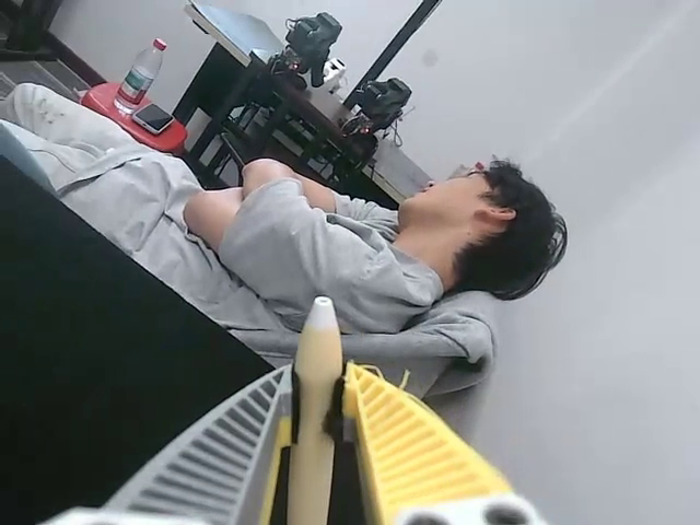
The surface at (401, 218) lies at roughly 75.4 cm from the camera.
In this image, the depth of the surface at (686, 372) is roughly 96.0 cm.
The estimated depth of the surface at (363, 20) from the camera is 171.8 cm.
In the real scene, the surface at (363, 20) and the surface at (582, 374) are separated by 131.6 cm, point to point.
